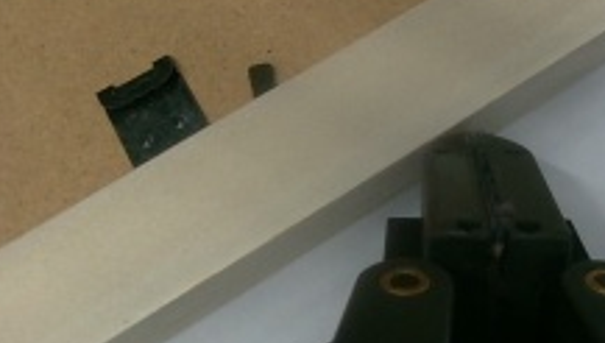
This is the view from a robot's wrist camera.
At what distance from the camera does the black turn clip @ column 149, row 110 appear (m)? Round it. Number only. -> 0.12
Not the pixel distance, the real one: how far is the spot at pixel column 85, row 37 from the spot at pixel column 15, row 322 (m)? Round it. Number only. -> 0.07
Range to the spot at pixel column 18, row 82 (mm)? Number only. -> 140
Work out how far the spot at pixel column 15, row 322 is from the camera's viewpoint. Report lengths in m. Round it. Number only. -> 0.10
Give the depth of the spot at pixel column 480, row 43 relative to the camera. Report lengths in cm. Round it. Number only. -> 10
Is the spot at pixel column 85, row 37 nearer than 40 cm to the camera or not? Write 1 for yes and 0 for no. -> 1
